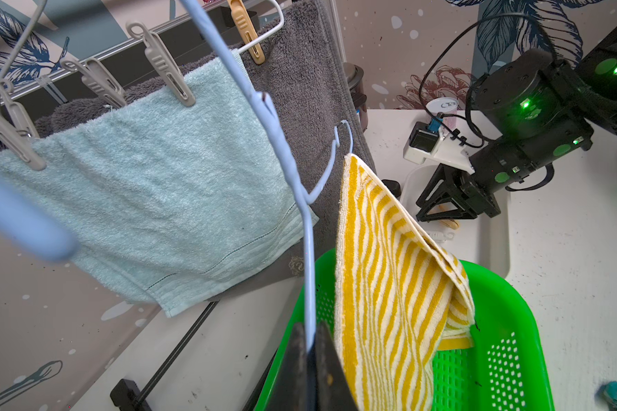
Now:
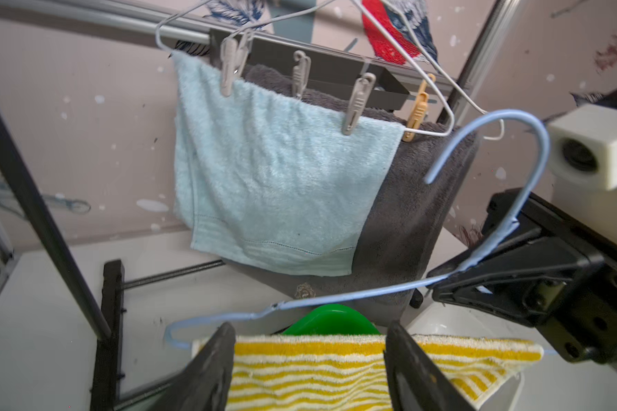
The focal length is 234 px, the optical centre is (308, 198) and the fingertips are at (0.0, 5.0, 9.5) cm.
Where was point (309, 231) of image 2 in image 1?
[248, 218]
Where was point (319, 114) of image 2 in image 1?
[143, 107]
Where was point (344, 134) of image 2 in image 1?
[189, 106]
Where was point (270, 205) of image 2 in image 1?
[193, 227]
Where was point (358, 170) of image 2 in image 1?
[234, 128]
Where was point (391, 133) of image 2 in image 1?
[228, 67]
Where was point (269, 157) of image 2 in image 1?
[144, 189]
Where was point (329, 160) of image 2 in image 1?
[202, 142]
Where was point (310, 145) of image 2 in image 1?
[168, 145]
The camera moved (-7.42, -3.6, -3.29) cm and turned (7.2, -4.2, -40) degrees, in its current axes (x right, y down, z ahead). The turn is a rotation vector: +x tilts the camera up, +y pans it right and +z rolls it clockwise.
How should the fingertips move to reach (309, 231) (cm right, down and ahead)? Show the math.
Same point in image 1: (248, 218)
Lens distortion: small
Corrected for the turn = (248, 218) rotated by (-7.2, 4.2, 40) degrees = (256, 208)
Disparity in x = 256 - 309 = -53 px
Pixels from centre = 256 - 308 = -52 px
Depth = (focal length * move right - pixels from centre * move ahead) / disparity = (234 * (-7.42) - (-52) * (-3.29)) / (-53) = (-1736.28 - 171.08) / (-53) = -1907.36 / (-53) = 36.0 cm
Right of the camera ≈ 0.1 cm
Down from the camera ≈ 4.7 cm
From the fingertips = (right, down, depth) - fingertips = (0.1, 4.7, 36.0) - (0.0, 5.0, 9.5) = (0.1, -0.3, 26.5) cm
If I closed now, would that point be between the fingertips? no
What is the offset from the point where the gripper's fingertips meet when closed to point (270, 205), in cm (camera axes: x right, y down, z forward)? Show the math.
Same point in image 1: (193, 227)
Lens distortion: small
Corrected for the turn = (193, 227) rotated by (-7.2, 4.2, 40) degrees = (211, 180)
Disparity in x = 211 - 270 = -59 px
Pixels from centre = 211 - 308 = -97 px
Depth = (focal length * move right - pixels from centre * move ahead) / disparity = (234 * (-7.42) - (-97) * (-3.29)) / (-59) = (-1736.28 - 319.13) / (-59) = -2055.41 / (-59) = 34.8 cm
Right of the camera = (x - centre x) * depth / focal length = (270 - 308) * 34.8 / 234 = -5.7 cm
Down from the camera = (y - centre y) * depth / focal length = (205 - 198) * 34.8 / 234 = 1.0 cm
From the fingertips = (right, down, depth) - fingertips = (-5.7, 1.0, 34.8) - (0.0, 5.0, 9.5) = (-5.7, -4.0, 25.3) cm
If I closed now, would that point be between the fingertips? no
